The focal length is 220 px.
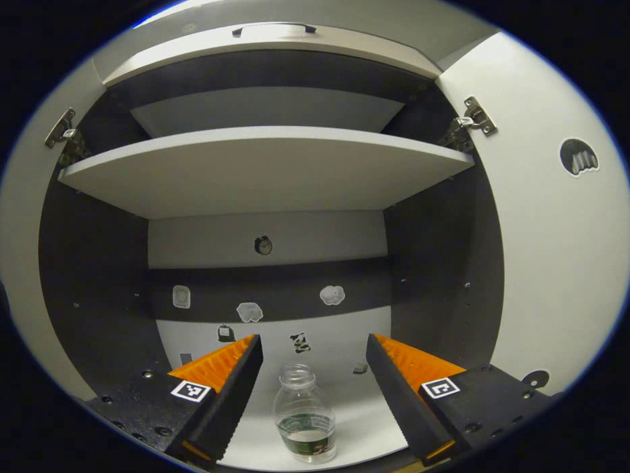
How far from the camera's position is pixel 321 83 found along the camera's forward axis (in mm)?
231

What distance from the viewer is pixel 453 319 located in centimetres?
23.2

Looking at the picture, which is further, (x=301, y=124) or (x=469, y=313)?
(x=301, y=124)

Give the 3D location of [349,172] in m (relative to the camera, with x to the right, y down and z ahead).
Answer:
(0.039, -0.081, 0.230)

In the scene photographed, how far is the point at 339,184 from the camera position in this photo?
270 mm

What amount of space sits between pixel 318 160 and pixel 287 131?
51 mm

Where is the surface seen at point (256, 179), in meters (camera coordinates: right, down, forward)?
(-0.067, -0.074, 0.234)

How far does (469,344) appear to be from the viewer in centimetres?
18.9

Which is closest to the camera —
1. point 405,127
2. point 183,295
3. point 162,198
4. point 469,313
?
point 469,313

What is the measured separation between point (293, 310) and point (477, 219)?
0.328m

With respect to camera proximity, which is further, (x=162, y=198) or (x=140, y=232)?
(x=140, y=232)

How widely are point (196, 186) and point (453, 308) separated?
37.6 cm

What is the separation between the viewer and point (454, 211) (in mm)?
236

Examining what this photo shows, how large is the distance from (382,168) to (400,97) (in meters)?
0.171

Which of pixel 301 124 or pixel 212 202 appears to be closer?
pixel 212 202

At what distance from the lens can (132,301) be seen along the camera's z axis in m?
0.249

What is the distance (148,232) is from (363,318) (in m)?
0.465

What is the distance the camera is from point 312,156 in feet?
0.616

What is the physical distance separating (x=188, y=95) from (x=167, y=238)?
28.8 centimetres

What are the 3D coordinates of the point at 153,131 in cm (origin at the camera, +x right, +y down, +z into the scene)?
(-30.2, -22.7, 27.4)

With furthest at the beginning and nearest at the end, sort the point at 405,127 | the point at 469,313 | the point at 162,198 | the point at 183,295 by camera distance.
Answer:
1. the point at 183,295
2. the point at 405,127
3. the point at 162,198
4. the point at 469,313

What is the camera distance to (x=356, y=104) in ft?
0.931

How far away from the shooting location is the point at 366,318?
1.256ft
